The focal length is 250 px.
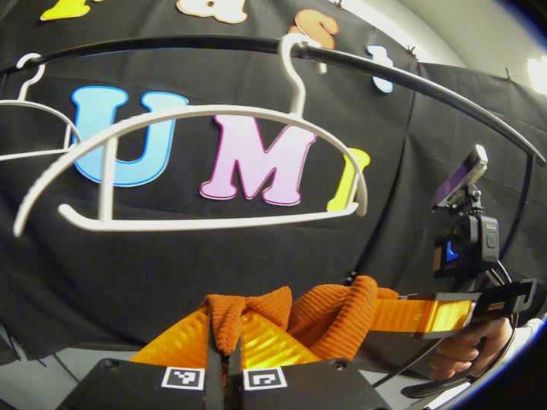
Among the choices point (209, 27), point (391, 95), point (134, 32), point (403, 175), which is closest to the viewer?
point (134, 32)

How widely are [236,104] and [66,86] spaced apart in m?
0.52

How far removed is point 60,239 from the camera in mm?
529

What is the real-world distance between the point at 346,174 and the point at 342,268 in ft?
1.81

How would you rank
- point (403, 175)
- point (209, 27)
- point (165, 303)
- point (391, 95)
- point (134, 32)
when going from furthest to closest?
point (403, 175) → point (391, 95) → point (165, 303) → point (209, 27) → point (134, 32)

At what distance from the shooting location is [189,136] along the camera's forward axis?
0.62 m

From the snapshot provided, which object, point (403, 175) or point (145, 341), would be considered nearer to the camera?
point (145, 341)

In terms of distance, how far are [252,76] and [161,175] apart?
0.45 meters

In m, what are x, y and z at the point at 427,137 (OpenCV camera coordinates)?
(0.843, -0.378, 1.047)

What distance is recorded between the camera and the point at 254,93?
2.204ft

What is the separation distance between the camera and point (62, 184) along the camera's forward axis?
0.49 meters

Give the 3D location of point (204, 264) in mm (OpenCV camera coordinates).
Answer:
(-227, 233, 776)

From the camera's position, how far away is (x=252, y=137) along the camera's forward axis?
701 millimetres

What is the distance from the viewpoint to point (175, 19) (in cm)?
48.0

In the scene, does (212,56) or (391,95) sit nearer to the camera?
(212,56)

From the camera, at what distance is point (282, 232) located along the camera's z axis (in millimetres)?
875

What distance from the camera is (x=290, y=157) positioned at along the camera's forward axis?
78.4 cm

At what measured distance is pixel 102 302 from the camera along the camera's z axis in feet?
2.16

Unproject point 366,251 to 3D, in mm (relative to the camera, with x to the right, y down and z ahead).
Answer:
(509, 282, 1218)

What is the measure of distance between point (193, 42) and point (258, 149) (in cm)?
55.3

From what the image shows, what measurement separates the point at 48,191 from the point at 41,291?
1.575 feet

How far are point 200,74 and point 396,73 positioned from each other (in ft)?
1.96

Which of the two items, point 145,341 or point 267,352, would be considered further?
point 145,341
